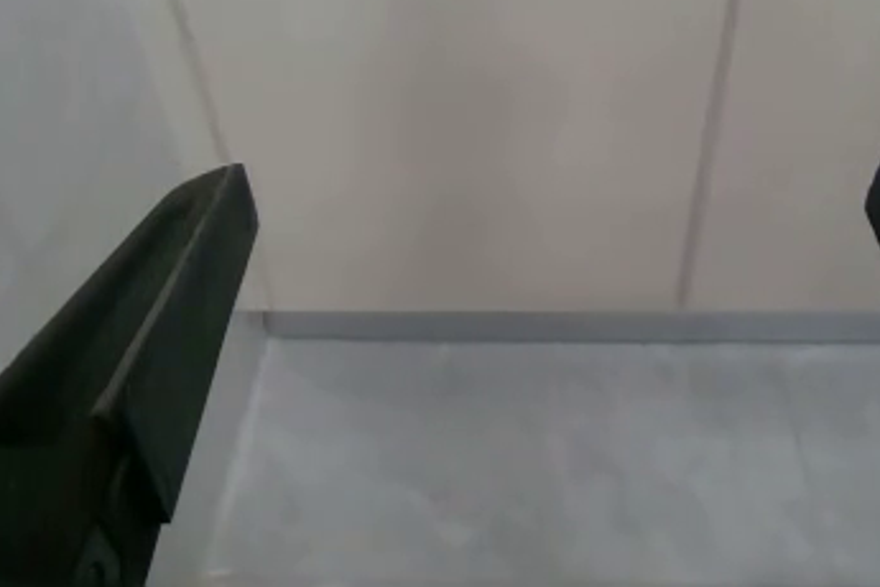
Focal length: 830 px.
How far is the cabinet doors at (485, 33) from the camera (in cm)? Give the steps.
Actual span ≈ 37.6 cm
Opposite edges: (197, 33), (720, 33)
Apparent span = 720 - 197 = 523 px
Distance = focal length * actual span / apparent span = 830 * 37.6 / 523 = 59.7 cm
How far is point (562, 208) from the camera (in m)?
0.70
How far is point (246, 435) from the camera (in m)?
0.81
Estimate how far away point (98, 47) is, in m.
0.54
